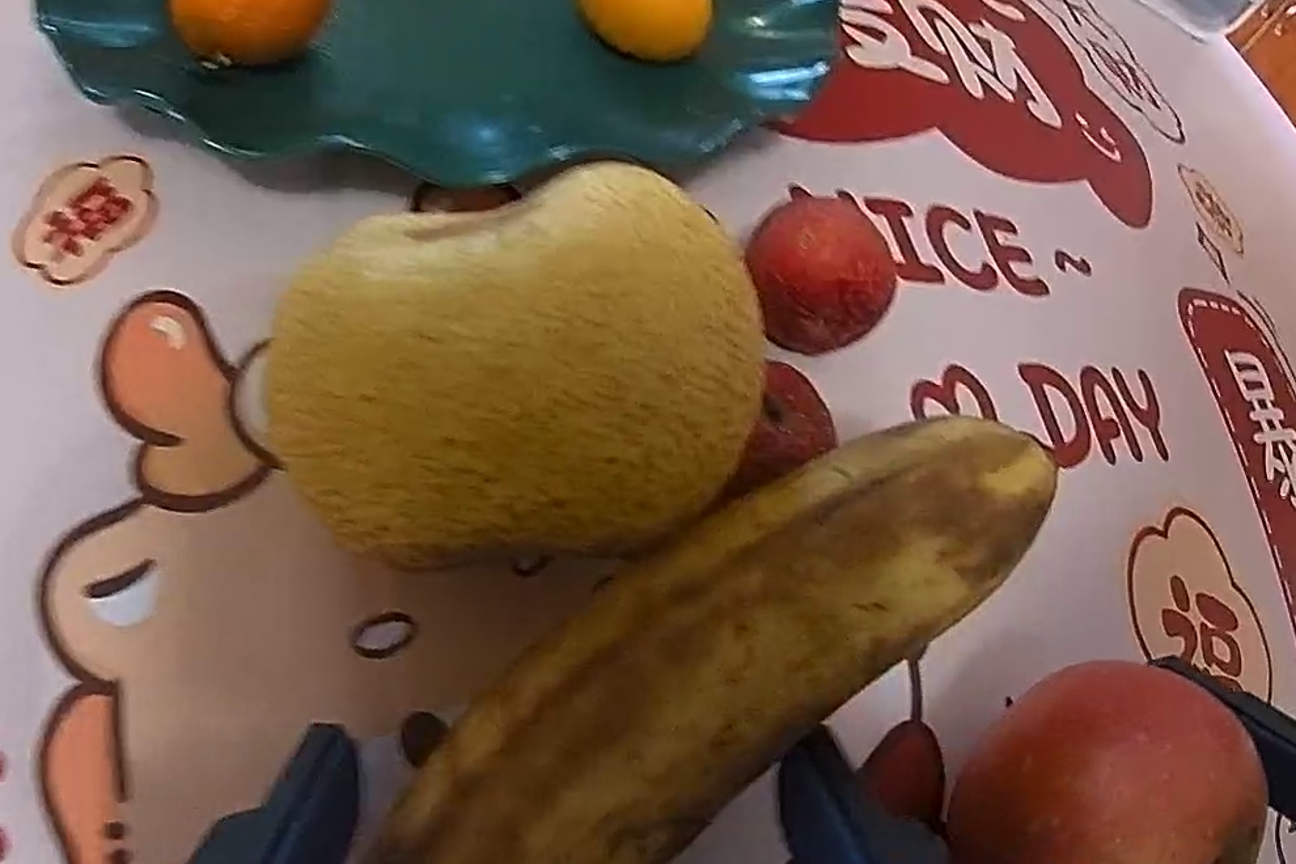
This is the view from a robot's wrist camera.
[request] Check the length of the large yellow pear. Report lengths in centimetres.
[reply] 6.9cm
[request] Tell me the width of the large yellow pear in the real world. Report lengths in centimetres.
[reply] 4.6cm
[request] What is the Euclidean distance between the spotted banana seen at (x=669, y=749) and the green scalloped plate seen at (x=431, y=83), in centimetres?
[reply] 16.8cm
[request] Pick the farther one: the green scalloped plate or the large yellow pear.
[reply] The green scalloped plate
